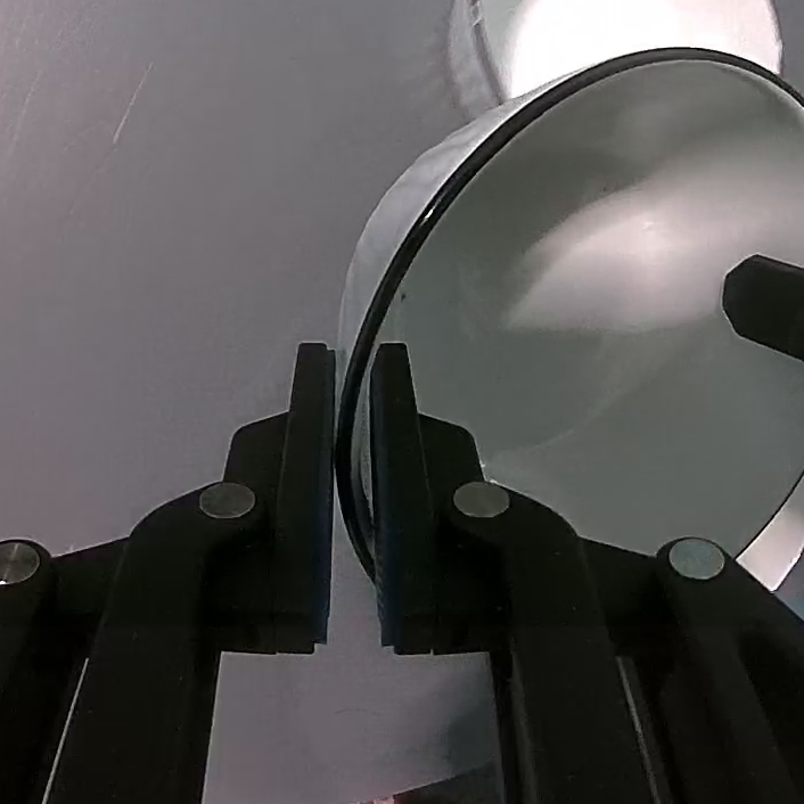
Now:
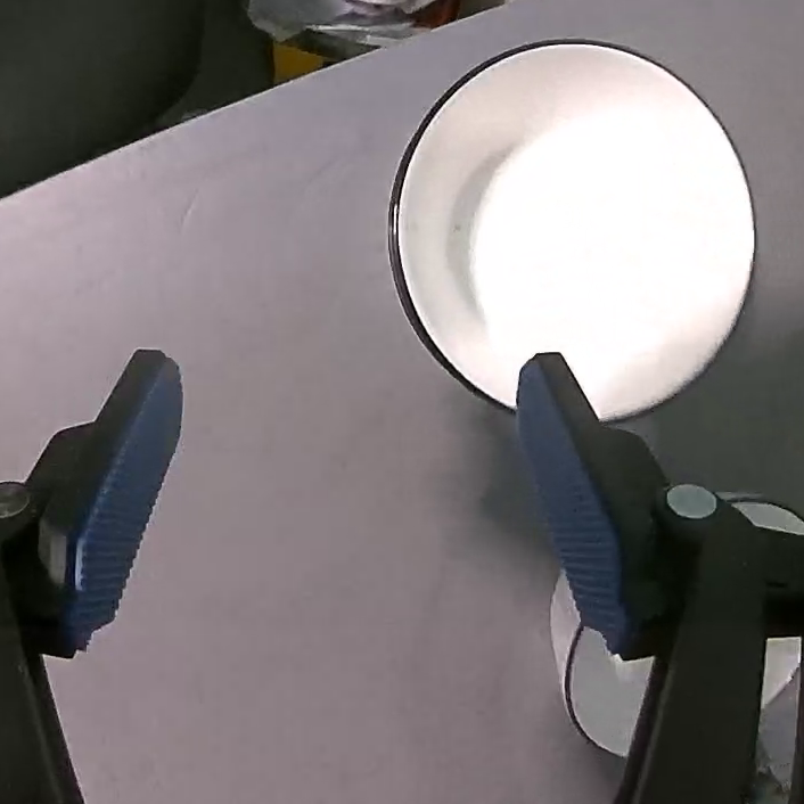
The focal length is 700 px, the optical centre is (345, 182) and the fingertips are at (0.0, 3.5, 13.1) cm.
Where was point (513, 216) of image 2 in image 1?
[557, 30]
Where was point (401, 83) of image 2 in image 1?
out of view
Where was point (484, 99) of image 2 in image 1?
out of view
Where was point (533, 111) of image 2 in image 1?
out of view
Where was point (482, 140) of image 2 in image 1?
out of view
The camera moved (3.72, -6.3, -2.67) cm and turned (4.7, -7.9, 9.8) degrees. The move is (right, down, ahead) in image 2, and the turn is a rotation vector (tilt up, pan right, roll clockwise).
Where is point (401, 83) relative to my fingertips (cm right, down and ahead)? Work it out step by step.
Same point in image 1: out of view, so can't triangulate
Depth ≈ 26.0 cm
Right of the camera = (x − centre x) × depth ÷ focal length = (401 − 345) × 26.0 ÷ 700 = 2.1 cm
Down from the camera = (y − centre y) × depth ÷ focal length = (83 − 182) × 26.0 ÷ 700 = -3.7 cm
From the fingertips = (right, down, depth) − fingertips = (2.1, -3.7, 26.0) − (0.0, 3.5, 13.1) = (2.1, -7.2, 12.9) cm
Would closing now pinch that exact spot? no
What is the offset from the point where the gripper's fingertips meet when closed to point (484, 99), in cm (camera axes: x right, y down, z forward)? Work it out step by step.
Same point in image 1: out of view, so can't triangulate
Depth ≈ 20.6 cm
Right of the camera = (x − centre x) × depth ÷ focal length = (484 − 345) × 20.6 ÷ 700 = 4.1 cm
Down from the camera = (y − centre y) × depth ÷ focal length = (99 − 182) × 20.6 ÷ 700 = -2.4 cm
From the fingertips = (right, down, depth) − fingertips = (4.1, -2.4, 20.6) − (0.0, 3.5, 13.1) = (4.1, -5.9, 7.5) cm
Would closing now pinch that exact spot? no
